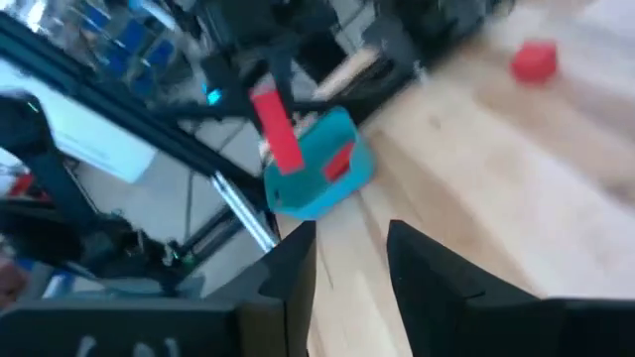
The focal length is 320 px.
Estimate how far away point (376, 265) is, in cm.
36.1
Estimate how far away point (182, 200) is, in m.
2.797
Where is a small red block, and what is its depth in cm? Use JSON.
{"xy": [534, 62], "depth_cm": 32.3}
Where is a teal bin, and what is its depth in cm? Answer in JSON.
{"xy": [303, 193], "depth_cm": 51.2}
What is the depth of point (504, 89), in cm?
36.3
